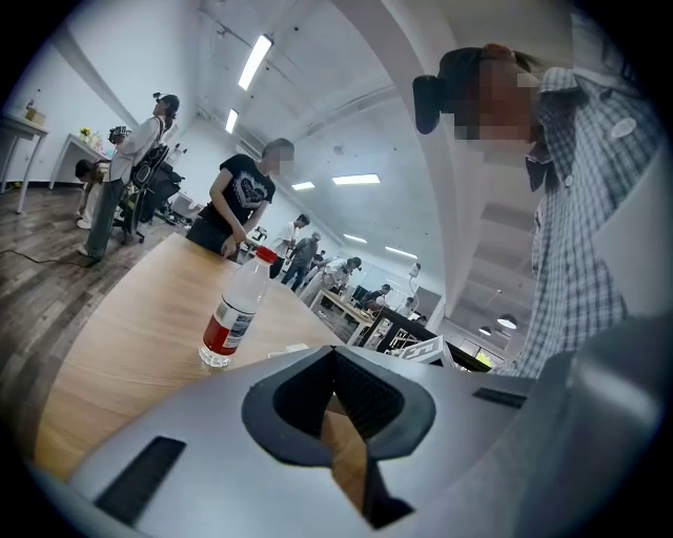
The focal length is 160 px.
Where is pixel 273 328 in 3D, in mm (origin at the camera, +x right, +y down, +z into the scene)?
(-191, 191, 467)

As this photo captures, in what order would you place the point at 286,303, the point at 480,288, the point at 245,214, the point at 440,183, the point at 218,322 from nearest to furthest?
the point at 218,322 < the point at 286,303 < the point at 245,214 < the point at 440,183 < the point at 480,288

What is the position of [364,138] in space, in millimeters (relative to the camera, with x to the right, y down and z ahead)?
(560, -2435, 2457)

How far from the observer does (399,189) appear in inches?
128.34

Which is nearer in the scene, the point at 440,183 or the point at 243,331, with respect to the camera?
the point at 243,331

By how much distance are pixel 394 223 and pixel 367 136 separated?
2.725 meters

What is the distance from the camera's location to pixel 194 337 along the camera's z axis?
0.228 meters

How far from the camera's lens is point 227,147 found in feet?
10.736

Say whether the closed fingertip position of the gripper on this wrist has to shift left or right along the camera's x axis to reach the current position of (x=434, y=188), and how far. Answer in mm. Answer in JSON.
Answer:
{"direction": "right", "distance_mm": 845}

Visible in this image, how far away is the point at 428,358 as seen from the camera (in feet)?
0.448

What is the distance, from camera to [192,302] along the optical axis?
31.6 cm

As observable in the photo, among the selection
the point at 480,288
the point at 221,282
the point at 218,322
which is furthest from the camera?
the point at 480,288

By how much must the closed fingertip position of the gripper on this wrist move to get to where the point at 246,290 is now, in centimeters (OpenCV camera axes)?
(-13.0, -2.2, 9.4)

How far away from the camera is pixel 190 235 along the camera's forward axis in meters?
0.721

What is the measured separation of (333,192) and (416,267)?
14.460 feet

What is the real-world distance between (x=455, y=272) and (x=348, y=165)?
10.624ft

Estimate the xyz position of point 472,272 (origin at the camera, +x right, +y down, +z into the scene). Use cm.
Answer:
(413.8, 13.6, 388.0)

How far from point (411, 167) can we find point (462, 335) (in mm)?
5506

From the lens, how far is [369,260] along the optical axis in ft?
17.800

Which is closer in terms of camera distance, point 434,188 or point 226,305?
point 226,305

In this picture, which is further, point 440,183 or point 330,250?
point 330,250

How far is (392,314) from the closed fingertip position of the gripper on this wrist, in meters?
1.077

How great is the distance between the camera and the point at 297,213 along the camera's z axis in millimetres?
5699

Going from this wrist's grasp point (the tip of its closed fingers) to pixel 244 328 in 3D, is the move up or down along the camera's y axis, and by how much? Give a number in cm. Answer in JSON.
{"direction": "down", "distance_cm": 3.9}

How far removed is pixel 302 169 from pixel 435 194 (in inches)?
173.08

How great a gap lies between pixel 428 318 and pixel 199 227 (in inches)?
210.62

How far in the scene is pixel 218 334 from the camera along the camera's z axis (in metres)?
0.192
